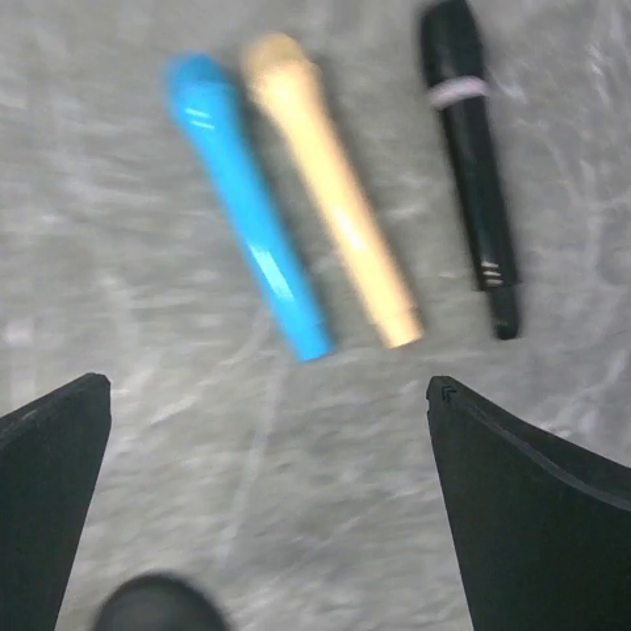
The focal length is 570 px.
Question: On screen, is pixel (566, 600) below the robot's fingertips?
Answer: Yes.

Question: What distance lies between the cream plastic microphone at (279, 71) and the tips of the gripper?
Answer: Roughly 11.9 in.

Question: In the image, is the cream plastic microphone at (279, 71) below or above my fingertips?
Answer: Above.

